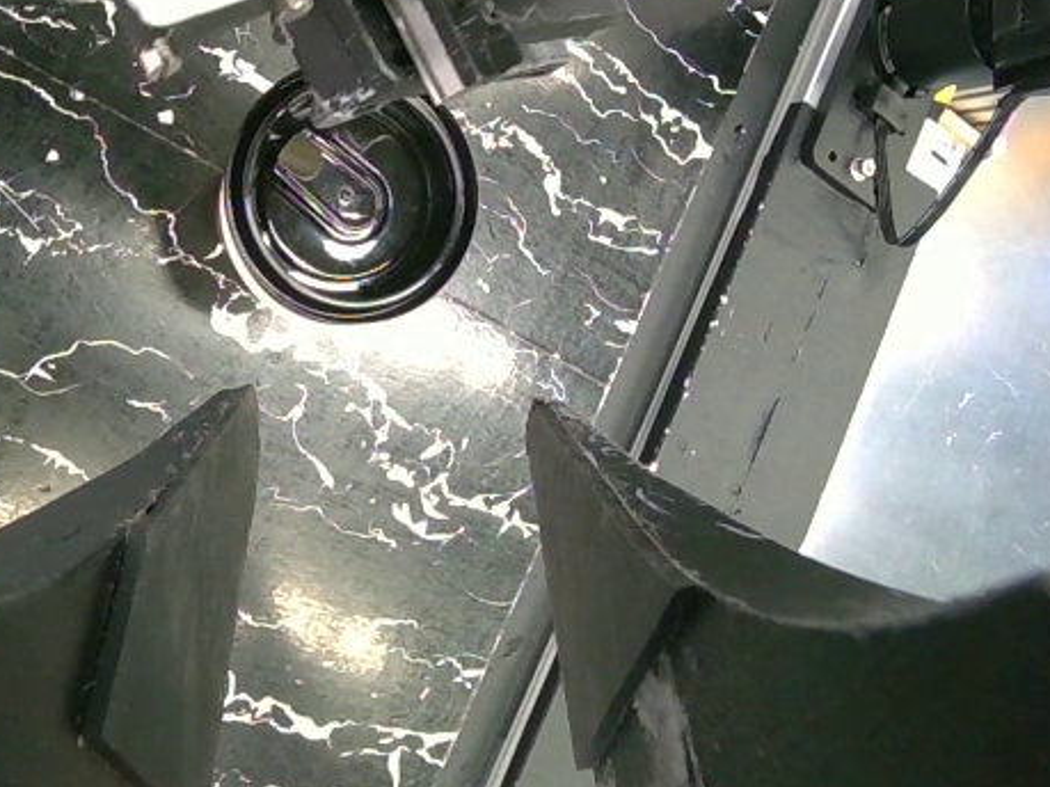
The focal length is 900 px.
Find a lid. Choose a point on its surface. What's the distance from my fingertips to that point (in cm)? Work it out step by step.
Where the fingertips would meet: pixel (399, 419), depth ≈ 14.9 cm
Lid: pixel (348, 220), depth ≈ 31.2 cm
Forward = object depth - fingertip depth = 31.2 - 14.9 = 16.3 cm
Right of the fingertips ≈ -2.0 cm
Down from the fingertips ≈ -4.8 cm
Total distance = √(forward² + right² + down²) = √(16.3² + (-2.0)² + (-4.8)²) = 17.1 cm
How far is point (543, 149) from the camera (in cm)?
44.5
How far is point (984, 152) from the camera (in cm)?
54.4
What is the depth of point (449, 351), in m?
0.432
